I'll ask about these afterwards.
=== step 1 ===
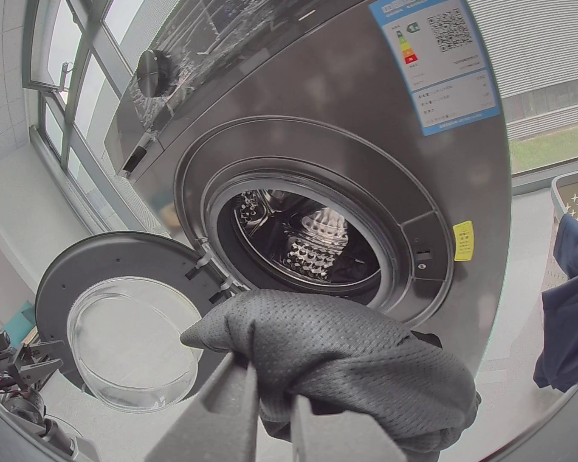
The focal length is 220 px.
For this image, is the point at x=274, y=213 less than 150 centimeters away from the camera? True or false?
true
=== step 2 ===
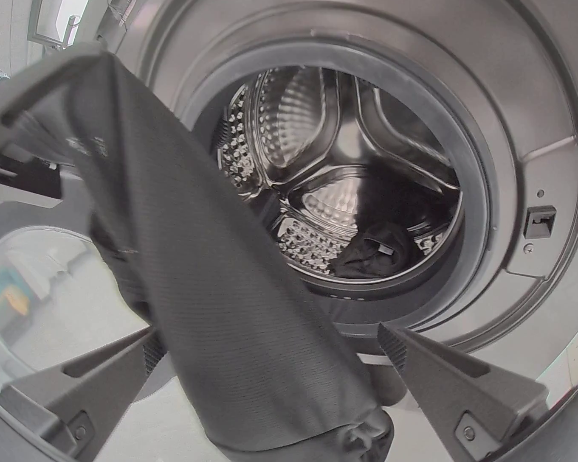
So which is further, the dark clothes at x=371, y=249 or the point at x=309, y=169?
I think the point at x=309, y=169.
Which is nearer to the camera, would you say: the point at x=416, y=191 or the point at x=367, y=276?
The point at x=367, y=276, by the look of it.
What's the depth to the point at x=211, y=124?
Around 20.9 centimeters.
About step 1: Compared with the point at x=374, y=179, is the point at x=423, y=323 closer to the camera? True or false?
false
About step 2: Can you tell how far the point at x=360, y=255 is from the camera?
It's 34.8 centimeters away.
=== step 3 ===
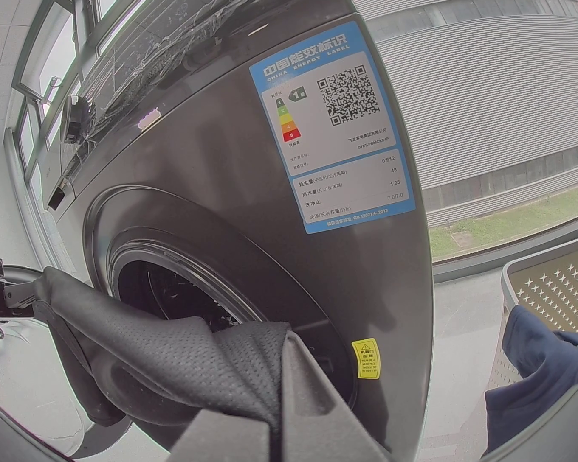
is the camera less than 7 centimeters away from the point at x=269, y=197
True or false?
false
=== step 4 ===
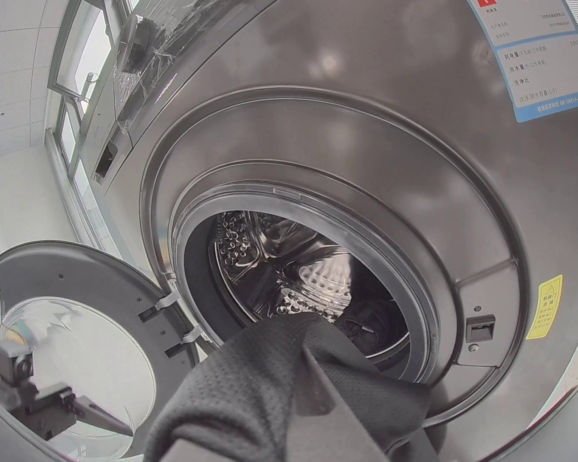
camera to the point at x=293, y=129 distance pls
About 13.1 centimeters from the camera.
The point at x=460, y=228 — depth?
That's 11.2 centimeters.
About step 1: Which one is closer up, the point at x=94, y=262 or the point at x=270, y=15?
The point at x=270, y=15 is closer to the camera.
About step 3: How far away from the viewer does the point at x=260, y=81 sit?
10.9 centimeters, roughly.
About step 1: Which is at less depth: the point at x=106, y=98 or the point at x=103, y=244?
It looks like the point at x=103, y=244 is nearer.
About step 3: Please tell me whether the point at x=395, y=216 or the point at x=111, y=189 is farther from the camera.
I think the point at x=111, y=189.
